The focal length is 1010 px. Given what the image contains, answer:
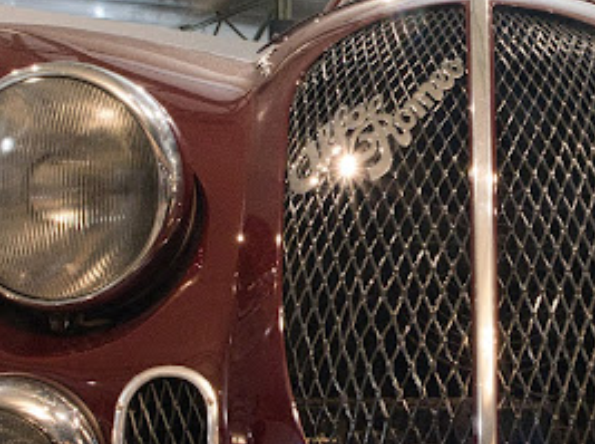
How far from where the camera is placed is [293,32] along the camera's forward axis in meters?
1.75

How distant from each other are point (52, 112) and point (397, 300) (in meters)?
0.42

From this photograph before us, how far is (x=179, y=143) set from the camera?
1157 mm

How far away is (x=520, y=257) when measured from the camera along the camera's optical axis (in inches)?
42.7

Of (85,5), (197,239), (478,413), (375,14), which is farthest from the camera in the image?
(85,5)

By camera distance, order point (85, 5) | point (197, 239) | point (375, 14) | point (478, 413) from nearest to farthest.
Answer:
1. point (478, 413)
2. point (197, 239)
3. point (375, 14)
4. point (85, 5)

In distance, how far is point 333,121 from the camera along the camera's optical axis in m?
1.24

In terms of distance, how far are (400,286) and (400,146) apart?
183mm

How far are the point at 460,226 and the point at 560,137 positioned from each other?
19 cm

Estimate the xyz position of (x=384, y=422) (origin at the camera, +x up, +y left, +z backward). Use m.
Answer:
(-0.20, -0.09, -1.03)

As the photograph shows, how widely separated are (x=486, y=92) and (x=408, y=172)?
0.14 meters

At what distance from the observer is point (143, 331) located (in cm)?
112

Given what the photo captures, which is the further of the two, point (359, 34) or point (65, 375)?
point (359, 34)

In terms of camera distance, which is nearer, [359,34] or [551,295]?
[551,295]

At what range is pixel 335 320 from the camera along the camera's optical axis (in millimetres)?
1093

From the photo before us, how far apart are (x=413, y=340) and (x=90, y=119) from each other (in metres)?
0.42

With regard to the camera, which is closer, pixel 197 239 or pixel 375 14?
pixel 197 239

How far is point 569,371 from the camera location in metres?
1.03

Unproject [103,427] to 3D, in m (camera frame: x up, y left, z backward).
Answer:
(-0.21, 0.19, -1.06)

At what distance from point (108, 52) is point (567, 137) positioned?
612mm

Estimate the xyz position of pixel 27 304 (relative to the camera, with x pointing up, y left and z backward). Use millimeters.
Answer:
(-85, 272, -1098)

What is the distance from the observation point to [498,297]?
1052 millimetres

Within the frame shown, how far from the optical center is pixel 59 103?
1.13 meters
